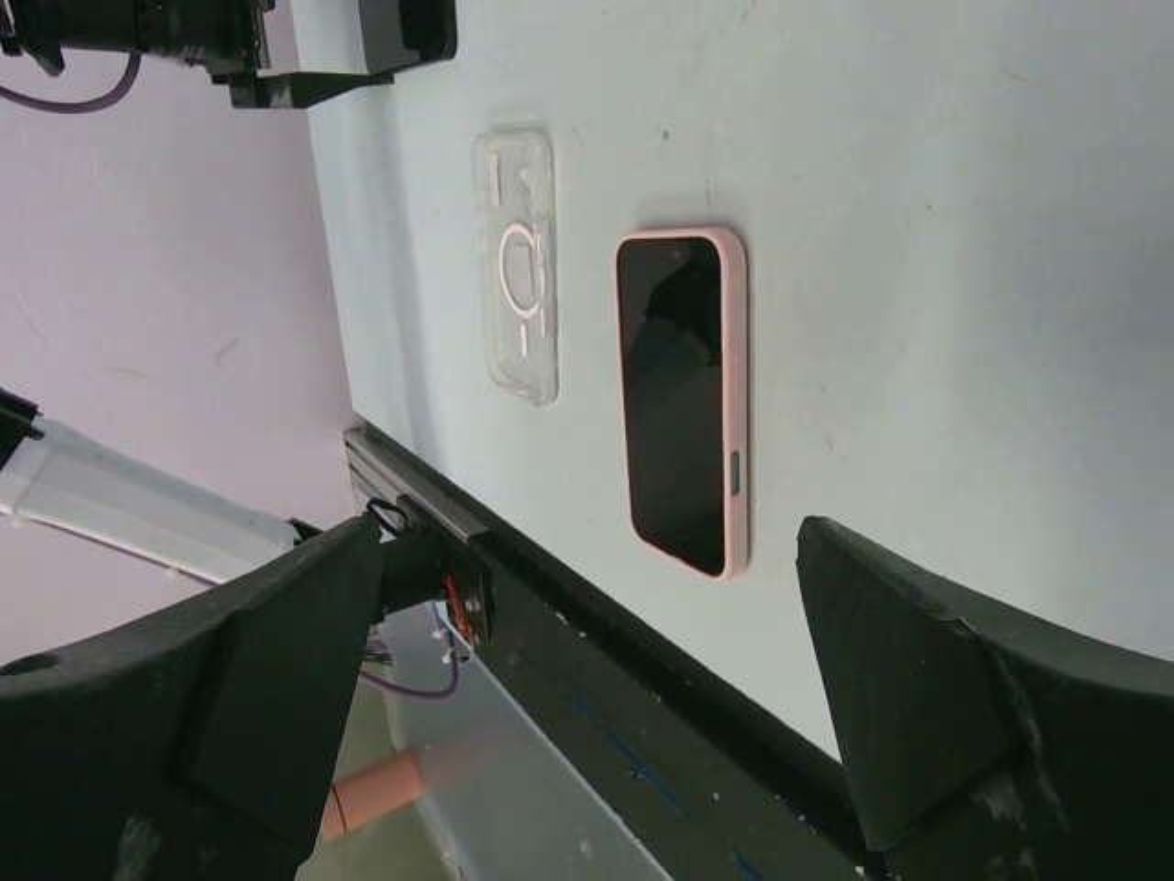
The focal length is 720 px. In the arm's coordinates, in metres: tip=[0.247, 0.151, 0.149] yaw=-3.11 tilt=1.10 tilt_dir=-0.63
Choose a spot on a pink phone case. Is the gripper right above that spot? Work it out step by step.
Pink phone case: pixel (727, 243)
Where the gripper would land: (955, 427)
Error right in the image ≈ -0.093 m
Error up in the image ≈ 0.051 m
Image right, in the arm's axes = (cos(yaw), sin(yaw)) = (cos(-3.11), sin(-3.11)) = (-1.000, -0.032)
Image up, in the arm's axes = (-sin(yaw), cos(yaw)) = (0.032, -1.000)
Move = error right × image right + error up × image up = -0.093 × (-1.000, -0.032) + 0.051 × (0.032, -1.000) = (0.095, -0.048) m
Target = tip + move = (0.247, 0.151) + (0.095, -0.048) = (0.342, 0.103) m
Length of the move = √(0.095² + (-0.048)²) = 0.106 m
Lined up (within 0.02 m)? 0.106 ≥ 0.02, so no
